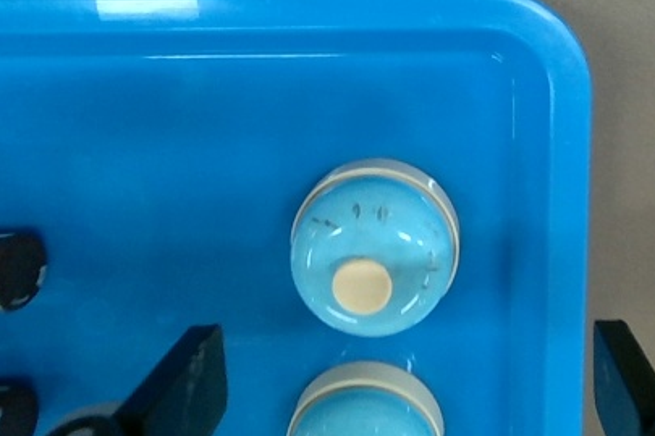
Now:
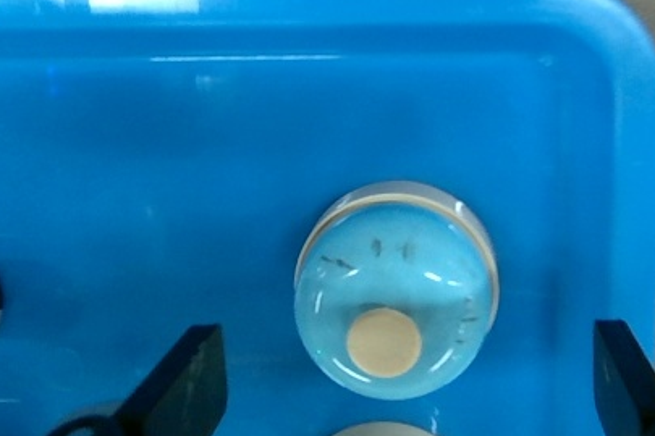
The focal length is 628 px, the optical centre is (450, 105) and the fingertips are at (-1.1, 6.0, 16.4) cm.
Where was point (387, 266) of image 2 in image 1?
[365, 226]
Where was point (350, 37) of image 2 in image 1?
[334, 40]
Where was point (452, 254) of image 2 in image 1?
[418, 217]
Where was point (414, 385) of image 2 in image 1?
[388, 323]
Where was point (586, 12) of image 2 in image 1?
[527, 20]
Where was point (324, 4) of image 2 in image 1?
[311, 13]
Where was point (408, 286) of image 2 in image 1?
[382, 241]
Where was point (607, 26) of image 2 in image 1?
[543, 32]
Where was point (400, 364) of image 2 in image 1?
[375, 304]
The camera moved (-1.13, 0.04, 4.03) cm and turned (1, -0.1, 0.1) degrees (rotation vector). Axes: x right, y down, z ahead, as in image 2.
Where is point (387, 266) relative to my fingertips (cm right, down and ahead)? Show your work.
Same point in image 1: (365, 226)
Lens distortion: small
Without the rotation = (365, 226) rotated by (-1, 0.1, -0.1) degrees = (366, 238)
Disparity in y = 238 − 266 = -28 px
Pixels from centre = 238 − 105 = 133 px
Depth = (focal length × move down − pixels from centre × move ahead) ÷ disparity = (628 × 0.04 − 133 × 4.03) ÷ (-28) = (25.12 − 535.99) ÷ (-28) = -510.87 ÷ (-28) = 18.2 cm
Right of the camera = (x − centre x) × depth ÷ focal length = (387 − 450) × 18.2 ÷ 628 = -1.8 cm
Down from the camera = (y − centre y) × depth ÷ focal length = (266 − 105) × 18.2 ÷ 628 = 4.7 cm
Offset = (right, down, depth) − fingertips = (-1.8, 4.7, 18.2) − (-1.1, 6.0, 16.4) = (-0.7, -1.3, 1.8) cm
If I closed now, would that point be between the fingertips? no
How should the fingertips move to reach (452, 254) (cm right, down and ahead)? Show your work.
Same point in image 1: (418, 217)
Lens distortion: small
Without the rotation = (418, 217) rotated by (-1, 0.1, -0.1) degrees = (419, 228)
Disparity in x = 419 − 452 = -33 px
Pixels from centre = 419 − 450 = -31 px
Depth = (focal length × move right − pixels from centre × move ahead) ÷ disparity = (628 × (-1.13) − (-31) × 4.03) ÷ (-33) = (-709.64 − (-124.93)) ÷ (-33) = -584.71 ÷ (-33) = 17.7 cm
Right of the camera = (x − centre x) × depth ÷ focal length = (452 − 450) × 17.7 ÷ 628 = 0.1 cm
Down from the camera = (y − centre y) × depth ÷ focal length = (254 − 105) × 17.7 ÷ 628 = 4.2 cm
Offset = (right, down, depth) − fingertips = (0.1, 4.2, 17.7) − (-1.1, 6.0, 16.4) = (1.2, -1.8, 1.3) cm
If I closed now, would that point be between the fingertips? no
